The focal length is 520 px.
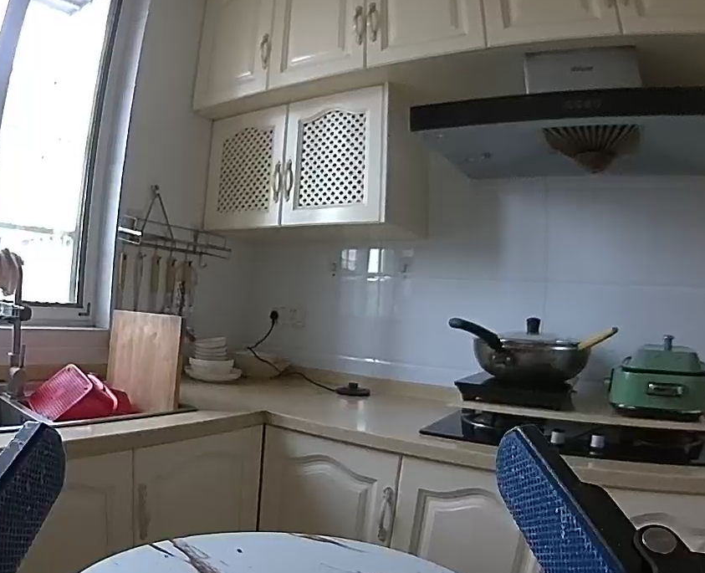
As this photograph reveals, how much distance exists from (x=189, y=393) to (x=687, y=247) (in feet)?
4.880

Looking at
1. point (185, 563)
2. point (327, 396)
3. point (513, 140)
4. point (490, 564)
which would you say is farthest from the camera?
point (327, 396)

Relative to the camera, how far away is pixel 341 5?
1394mm

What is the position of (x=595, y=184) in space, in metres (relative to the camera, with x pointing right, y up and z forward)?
(0.743, 0.302, 1.427)

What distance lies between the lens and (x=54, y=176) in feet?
4.610

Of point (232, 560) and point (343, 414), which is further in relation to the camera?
point (343, 414)

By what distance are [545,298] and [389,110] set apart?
2.344 ft

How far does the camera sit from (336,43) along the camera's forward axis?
1400 mm

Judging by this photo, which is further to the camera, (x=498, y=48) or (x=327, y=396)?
(x=327, y=396)

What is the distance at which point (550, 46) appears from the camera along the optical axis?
3.553 ft

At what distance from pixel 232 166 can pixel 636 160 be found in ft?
4.233

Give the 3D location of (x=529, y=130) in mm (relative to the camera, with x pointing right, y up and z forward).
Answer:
(424, 359, 1128)

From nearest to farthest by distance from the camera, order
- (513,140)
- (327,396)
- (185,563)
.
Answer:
(185,563) < (513,140) < (327,396)

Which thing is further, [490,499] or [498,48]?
[498,48]

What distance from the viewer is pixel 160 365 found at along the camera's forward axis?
1167 millimetres

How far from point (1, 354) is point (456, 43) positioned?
139.9 cm

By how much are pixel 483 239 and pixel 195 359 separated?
97.3cm

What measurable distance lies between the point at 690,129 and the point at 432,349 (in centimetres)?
101.9

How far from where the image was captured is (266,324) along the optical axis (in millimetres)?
1934

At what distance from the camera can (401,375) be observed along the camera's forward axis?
1.676 m

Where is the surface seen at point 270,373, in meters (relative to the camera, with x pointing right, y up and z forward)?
(-0.280, -0.301, 1.756)

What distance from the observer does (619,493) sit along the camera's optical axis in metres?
0.846

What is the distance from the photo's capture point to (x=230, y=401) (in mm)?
1301
